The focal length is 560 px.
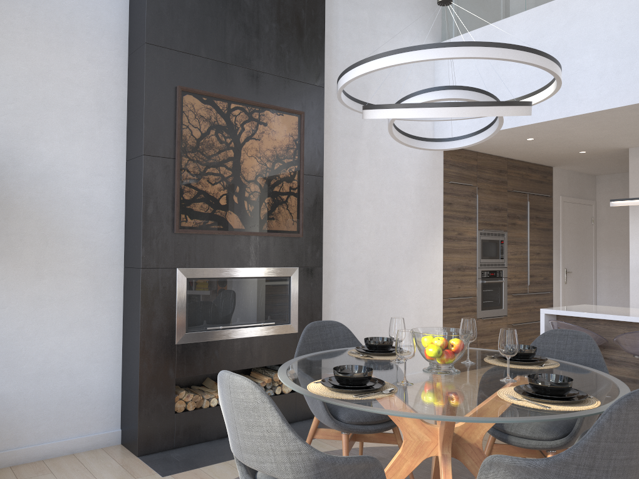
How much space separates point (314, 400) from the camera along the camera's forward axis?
2.99 meters

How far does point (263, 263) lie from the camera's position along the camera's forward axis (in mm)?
4151

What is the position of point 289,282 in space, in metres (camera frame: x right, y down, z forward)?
(-0.23, 0.34, 4.32)

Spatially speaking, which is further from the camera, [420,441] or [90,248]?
[90,248]

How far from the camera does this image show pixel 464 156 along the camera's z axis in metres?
6.19

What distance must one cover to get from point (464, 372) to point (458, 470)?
1.15m

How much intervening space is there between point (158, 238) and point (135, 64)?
119 centimetres

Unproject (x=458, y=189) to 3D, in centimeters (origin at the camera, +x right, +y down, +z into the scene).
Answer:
(153, -55, 612)

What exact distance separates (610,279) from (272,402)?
7481 millimetres

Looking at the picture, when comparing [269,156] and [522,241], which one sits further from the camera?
[522,241]

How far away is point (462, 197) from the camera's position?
20.2 ft

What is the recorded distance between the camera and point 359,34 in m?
5.24

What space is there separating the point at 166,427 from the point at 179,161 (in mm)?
1763

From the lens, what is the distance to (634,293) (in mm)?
5972

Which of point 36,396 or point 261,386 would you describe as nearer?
point 36,396

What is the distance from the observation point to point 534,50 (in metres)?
2.15

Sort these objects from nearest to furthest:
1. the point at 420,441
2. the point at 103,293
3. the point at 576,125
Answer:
the point at 420,441
the point at 103,293
the point at 576,125

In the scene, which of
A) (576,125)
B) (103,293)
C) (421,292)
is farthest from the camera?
(421,292)

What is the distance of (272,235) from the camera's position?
4.18m

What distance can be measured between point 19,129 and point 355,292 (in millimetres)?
3020

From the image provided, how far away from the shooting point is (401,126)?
5573mm

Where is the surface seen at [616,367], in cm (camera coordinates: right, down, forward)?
(244, 106, 457)

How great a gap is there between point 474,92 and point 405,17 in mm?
3684
